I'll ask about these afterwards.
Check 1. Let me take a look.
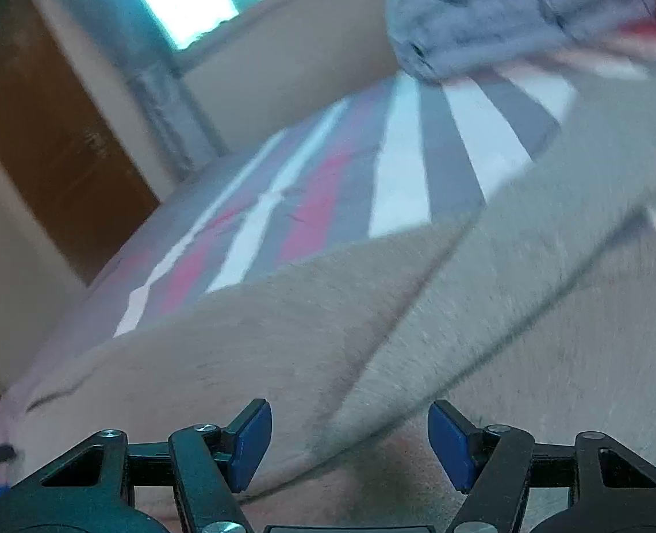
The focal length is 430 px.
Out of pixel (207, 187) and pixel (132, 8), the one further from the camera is pixel (132, 8).
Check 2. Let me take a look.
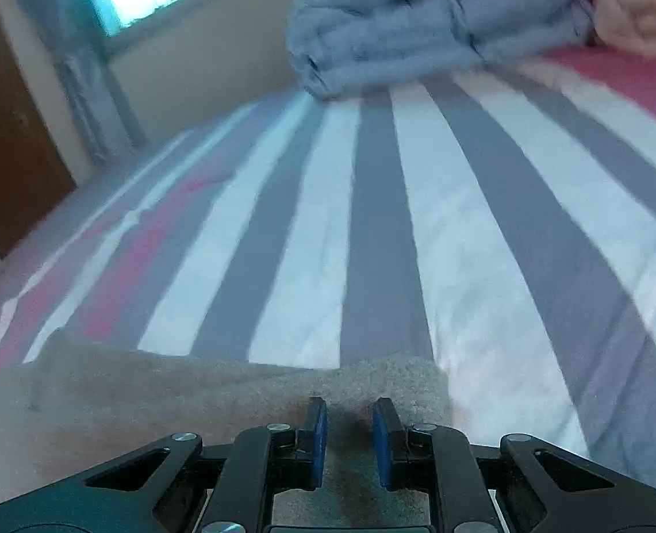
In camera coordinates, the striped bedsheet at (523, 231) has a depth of 23.1 cm.
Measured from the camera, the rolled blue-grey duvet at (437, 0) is 61.4 cm away.
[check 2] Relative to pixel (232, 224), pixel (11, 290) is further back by 18.6 cm.
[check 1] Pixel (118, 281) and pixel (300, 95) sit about 111.9 cm from each other.
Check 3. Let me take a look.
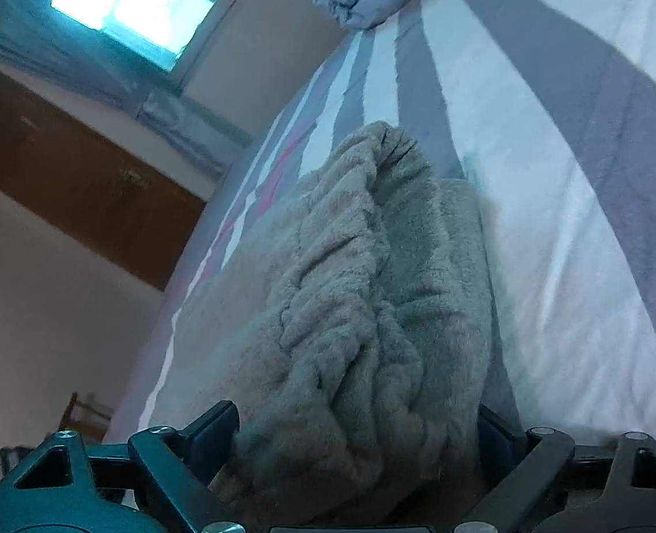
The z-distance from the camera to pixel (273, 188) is 63.1 cm.
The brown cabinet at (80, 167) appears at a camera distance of 199.2 cm.
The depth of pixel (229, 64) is 161.2 cm.
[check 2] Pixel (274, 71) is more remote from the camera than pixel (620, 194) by 125.1 cm.
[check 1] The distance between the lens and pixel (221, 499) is 6.4 cm.
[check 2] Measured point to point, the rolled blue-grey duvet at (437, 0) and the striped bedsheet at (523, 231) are 58.2 cm apart.
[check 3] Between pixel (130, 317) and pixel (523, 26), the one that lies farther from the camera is pixel (130, 317).
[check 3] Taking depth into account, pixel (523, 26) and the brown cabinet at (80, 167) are 229.4 cm apart.
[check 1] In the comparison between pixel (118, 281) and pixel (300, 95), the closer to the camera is pixel (118, 281).
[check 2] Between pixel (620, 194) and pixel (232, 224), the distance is 31.6 cm.
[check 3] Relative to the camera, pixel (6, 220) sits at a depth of 216.8 cm.
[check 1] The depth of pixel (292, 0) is 138.8 cm.
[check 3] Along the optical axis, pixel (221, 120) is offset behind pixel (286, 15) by 33.0 cm.
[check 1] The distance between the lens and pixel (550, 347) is 16.9 cm.
